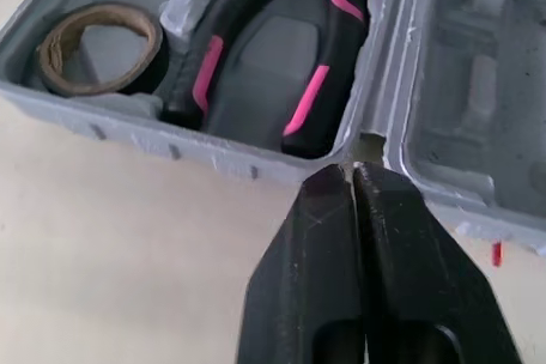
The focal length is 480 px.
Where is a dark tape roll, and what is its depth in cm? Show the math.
Pixel: (59, 46)
Edge pixels: (37, 51), (166, 46)
Size in pixels = √((166 − 37)² + (51 − 46)²) = 129 px
True size ≈ 4.3 cm
Distance from the camera = focal length × true size / size in pixels = 480 × 4.3 / 129 = 16.0 cm
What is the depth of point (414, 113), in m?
0.15
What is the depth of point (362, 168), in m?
0.09
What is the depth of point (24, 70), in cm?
15.5
